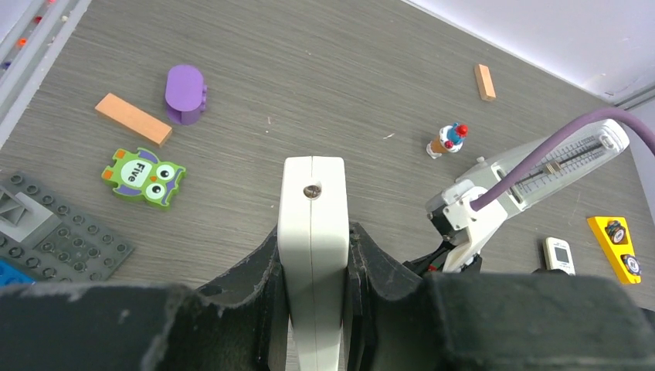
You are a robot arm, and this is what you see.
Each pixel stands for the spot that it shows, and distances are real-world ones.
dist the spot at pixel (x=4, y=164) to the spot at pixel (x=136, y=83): 6.0 inches.
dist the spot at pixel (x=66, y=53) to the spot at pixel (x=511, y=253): 26.0 inches.
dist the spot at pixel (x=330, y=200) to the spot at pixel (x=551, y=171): 17.4 inches.
